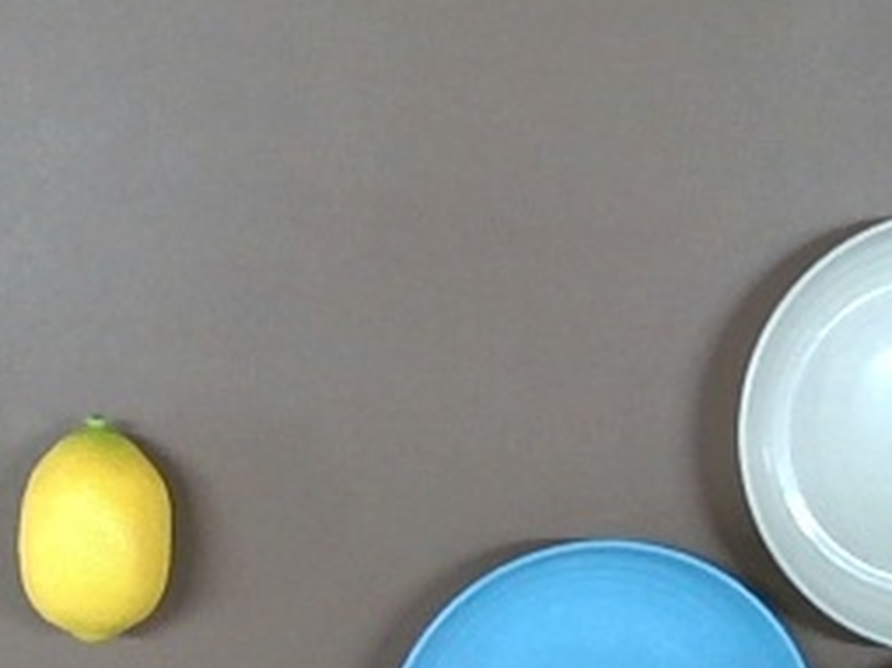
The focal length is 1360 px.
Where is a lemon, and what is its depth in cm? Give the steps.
Location: (92, 508)
Edges: (94, 417), (94, 638)
Size in the image = 638 - 417 = 221 px
Actual size ≈ 9.3 cm
Depth = focal length * actual size / size in the image = 1360 * 9.3 / 221 = 57.2 cm
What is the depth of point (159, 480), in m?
0.576
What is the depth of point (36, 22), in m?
0.594
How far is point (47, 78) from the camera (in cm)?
59.5
